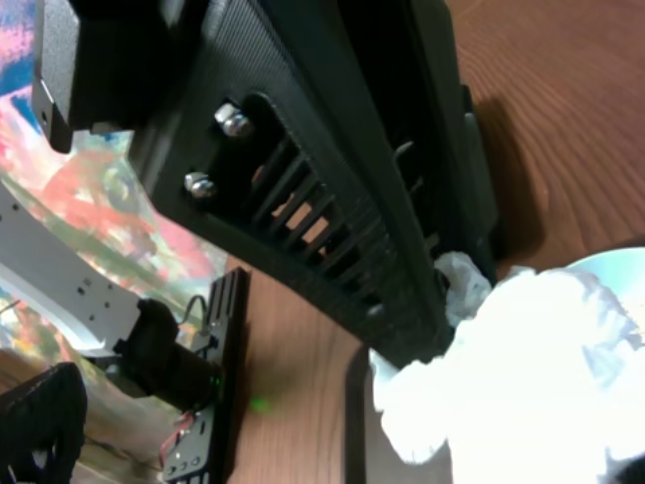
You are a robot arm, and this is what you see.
The distance between the lens and the spot at pixel <550, 97> is 50.8 centimetres.
The vector from the spot at pixel <550, 97> to the spot at pixel <616, 117> has a length of 9.0 centimetres.
Of the two, the spot at pixel <483, 261> and the spot at pixel <280, 104>, the one nearest the camera is the spot at pixel <280, 104>.
The distance of the spot at pixel <483, 261> from the spot at pixel <613, 65> is about 49.6 centimetres.
In the comparison between the spot at pixel <613, 65> and the spot at pixel <34, 249>, the closer to the camera is the spot at pixel <34, 249>.
The distance between the lens and the spot at pixel <616, 117> is 43.3 centimetres.
The camera depth at the spot at pixel <508, 147> is 49.6 centimetres.
The straight-line distance between the spot at pixel <508, 147> and the spot at pixel <280, 104> is 47.5 centimetres.
